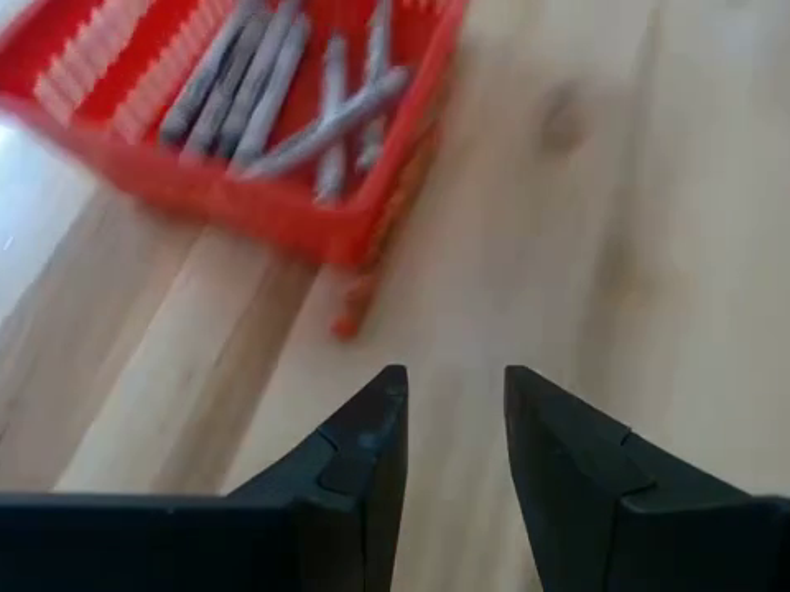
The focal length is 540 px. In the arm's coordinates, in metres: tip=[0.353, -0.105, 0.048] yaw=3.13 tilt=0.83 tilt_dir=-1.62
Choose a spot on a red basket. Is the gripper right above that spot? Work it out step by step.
Red basket: at (280, 212)
Where the gripper would land: (439, 449)
Gap right in the image ≈ -0.045 m
Gap up in the image ≈ 0.049 m
Image right, in the arm's axes = (cos(yaw), sin(yaw)) = (cos(3.13), sin(3.13)) = (-1.000, 0.012)
Image up, in the arm's axes = (-sin(yaw), cos(yaw)) = (-0.012, -1.000)
Move = gap right × image right + gap up × image up = -0.045 × (-1.000, 0.012) + 0.049 × (-0.012, -1.000) = (0.044, -0.050) m
Target = tip + move = (0.353, -0.105) + (0.044, -0.050) = (0.397, -0.155) m
Distance to move = √(0.044² + (-0.050)²) = 0.067 m
Lined up (within 0.02 m)? 0.067 ≥ 0.02, so no
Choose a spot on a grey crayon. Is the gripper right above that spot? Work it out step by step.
Grey crayon: at (181, 115)
Where the gripper would land: (439, 449)
Gap right in the image ≈ -0.093 m
Gap up in the image ≈ 0.114 m
Image right, in the arm's axes = (cos(yaw), sin(yaw)) = (cos(3.13), sin(3.13)) = (-1.000, 0.012)
Image up, in the arm's axes = (-sin(yaw), cos(yaw)) = (-0.012, -1.000)
Move = gap right × image right + gap up × image up = -0.093 × (-1.000, 0.012) + 0.114 × (-0.012, -1.000) = (0.092, -0.115) m
Target = tip + move = (0.353, -0.105) + (0.092, -0.115) = (0.445, -0.220) m
Distance to move = √(0.092² + (-0.115)²) = 0.147 m
Lined up (within 0.02 m)? 0.147 ≥ 0.02, so no
